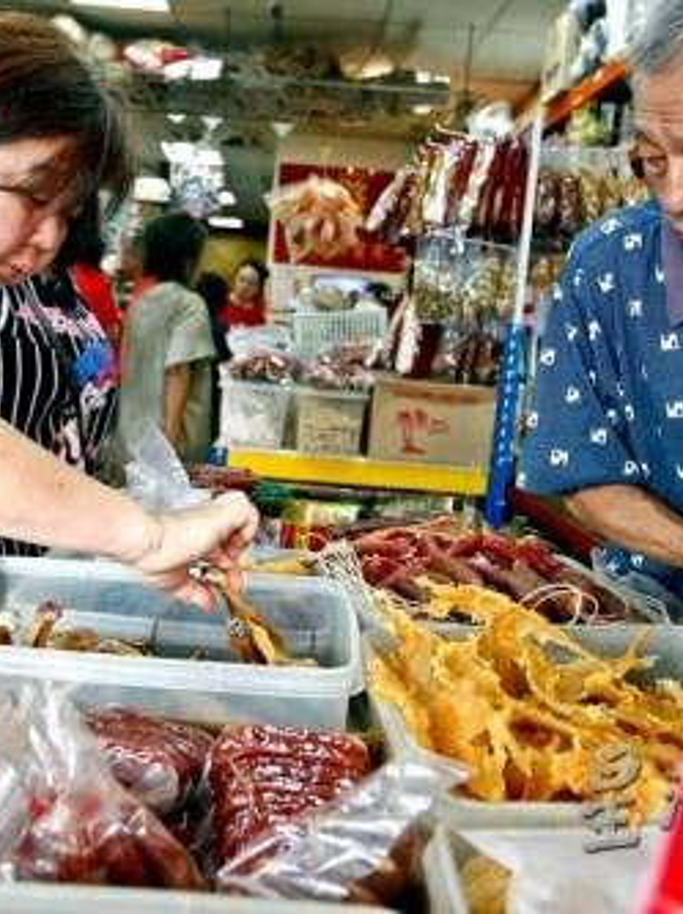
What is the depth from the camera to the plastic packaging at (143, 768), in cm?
100.0
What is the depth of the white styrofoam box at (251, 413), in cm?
442.2
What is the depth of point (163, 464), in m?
1.76
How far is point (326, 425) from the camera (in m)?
4.27
